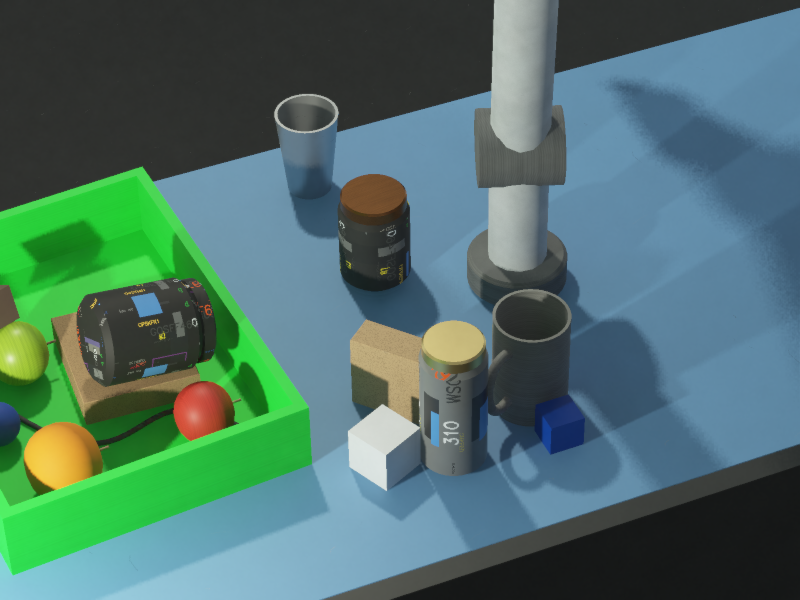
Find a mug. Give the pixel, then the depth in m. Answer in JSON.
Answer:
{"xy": [528, 354], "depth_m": 2.297}

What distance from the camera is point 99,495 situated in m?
2.218

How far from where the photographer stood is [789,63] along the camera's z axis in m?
2.783

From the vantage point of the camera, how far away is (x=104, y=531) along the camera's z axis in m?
2.250

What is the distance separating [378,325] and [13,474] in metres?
0.371

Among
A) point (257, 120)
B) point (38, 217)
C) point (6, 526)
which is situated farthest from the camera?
point (257, 120)

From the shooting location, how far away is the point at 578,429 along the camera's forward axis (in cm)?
232.5

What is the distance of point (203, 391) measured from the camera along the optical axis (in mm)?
2312

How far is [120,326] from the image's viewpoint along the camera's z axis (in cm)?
229.1

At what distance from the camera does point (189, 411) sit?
2306 millimetres

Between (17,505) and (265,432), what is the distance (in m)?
0.238

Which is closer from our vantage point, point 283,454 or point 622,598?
point 622,598

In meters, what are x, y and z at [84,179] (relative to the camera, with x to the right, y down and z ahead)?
(-0.495, -0.189, 3.870)

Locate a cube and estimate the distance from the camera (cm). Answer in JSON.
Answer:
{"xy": [384, 447], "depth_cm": 227.5}

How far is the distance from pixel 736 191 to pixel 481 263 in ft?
1.035

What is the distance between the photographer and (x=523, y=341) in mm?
2288

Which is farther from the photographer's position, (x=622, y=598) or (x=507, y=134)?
(x=507, y=134)

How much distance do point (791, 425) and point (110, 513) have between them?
0.652 meters

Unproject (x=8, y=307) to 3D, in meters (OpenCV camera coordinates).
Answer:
(-0.379, 0.007, 2.385)
